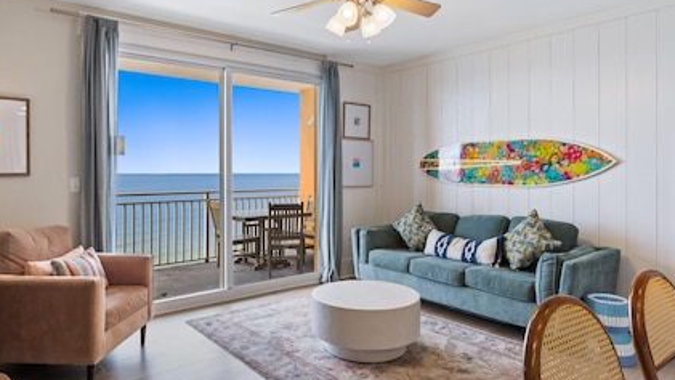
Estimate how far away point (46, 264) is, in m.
2.889
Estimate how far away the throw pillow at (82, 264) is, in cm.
309.7
